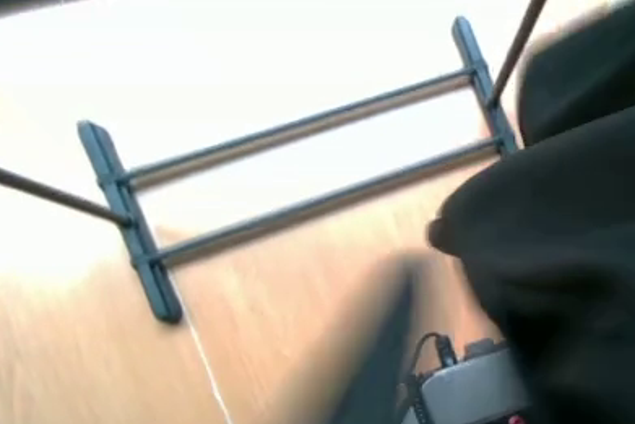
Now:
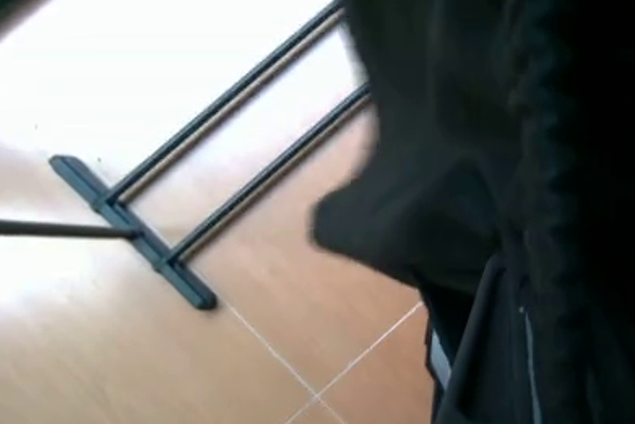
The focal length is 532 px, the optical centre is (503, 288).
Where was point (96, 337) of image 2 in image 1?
[34, 310]
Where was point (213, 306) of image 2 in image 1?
[175, 320]
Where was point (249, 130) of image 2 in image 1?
[287, 166]
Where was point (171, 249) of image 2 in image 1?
[158, 249]
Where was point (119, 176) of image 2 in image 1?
[140, 161]
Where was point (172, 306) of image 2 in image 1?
[133, 307]
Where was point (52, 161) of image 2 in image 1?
[81, 124]
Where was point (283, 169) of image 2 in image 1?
[304, 214]
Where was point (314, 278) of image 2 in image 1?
[290, 329]
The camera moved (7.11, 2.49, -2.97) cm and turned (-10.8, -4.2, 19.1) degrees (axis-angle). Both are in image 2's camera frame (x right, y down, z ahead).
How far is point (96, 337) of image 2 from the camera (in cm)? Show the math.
Same point in image 1: (34, 310)
Lens distortion: too large to triangulate
Depth ~ 110.5 cm
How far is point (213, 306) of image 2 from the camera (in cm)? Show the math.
Same point in image 1: (175, 320)
Lens distortion: small
Without the rotation = (175, 320) rotated by (10.8, 4.2, -19.1) degrees = (240, 316)
Parallax in x = 240 - 213 = 27 px
Pixels from centre = 240 - 503 = -263 px
Depth = (focal length * move right - pixels from centre * move ahead) / parallax = (532 * 7.11 - (-263) * (-2.97)) / 27 = (3782.52 - 781.11) / 27 = 3001.41 / 27 = 111.2 cm
